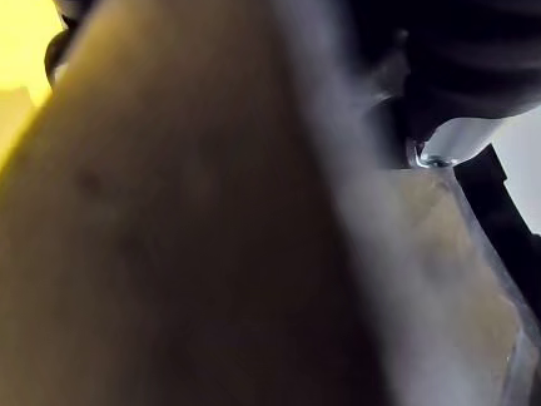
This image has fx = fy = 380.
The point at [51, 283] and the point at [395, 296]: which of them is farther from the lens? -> the point at [51, 283]
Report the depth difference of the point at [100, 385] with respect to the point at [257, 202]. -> about 2.6 centimetres
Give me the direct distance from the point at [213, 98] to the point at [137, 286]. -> about 3.5 centimetres
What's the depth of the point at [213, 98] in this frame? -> about 6.1 centimetres
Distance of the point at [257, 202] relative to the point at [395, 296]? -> about 2.5 centimetres
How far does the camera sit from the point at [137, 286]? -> about 6.5 centimetres
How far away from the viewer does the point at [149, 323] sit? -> about 6.1 centimetres
